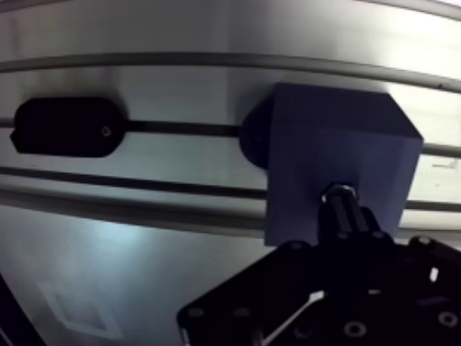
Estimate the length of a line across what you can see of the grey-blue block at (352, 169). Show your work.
True size ≈ 7.4 cm
Edges: (268, 163), (413, 174)
Size in the image = √((413 − 268)² + (174 − 163)²) = 145 px
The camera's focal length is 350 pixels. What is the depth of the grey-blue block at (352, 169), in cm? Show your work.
Depth = focal length × true size ÷ size in the image = 350 × 7.4 ÷ 145 = 17.9 cm
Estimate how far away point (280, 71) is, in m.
0.215
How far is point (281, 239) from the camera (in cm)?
19.3
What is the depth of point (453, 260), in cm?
11.6
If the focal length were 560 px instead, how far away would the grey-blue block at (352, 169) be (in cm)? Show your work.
Depth = focal length × true size ÷ size in the image = 560 × 7.4 ÷ 145 = 28.6 cm
